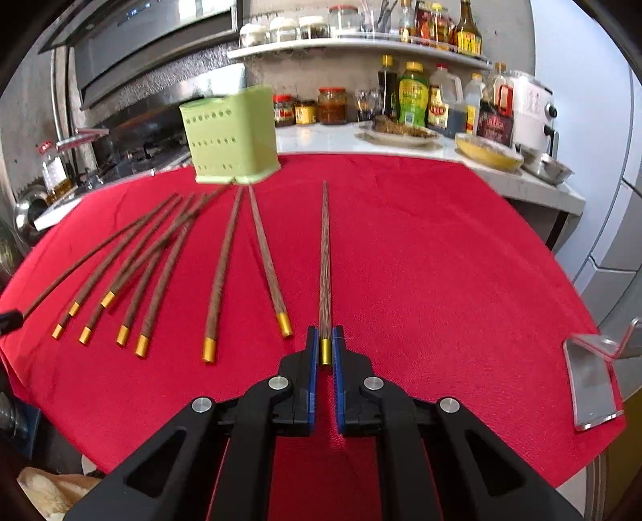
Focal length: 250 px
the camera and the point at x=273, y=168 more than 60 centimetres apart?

nope

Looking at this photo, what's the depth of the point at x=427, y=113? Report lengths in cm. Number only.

63.3

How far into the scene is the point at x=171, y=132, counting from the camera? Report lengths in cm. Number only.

56.2

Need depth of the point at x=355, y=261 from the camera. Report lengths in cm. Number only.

19.4

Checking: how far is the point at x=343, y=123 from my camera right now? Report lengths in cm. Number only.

68.5

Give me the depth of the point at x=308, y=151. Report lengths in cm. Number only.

44.5

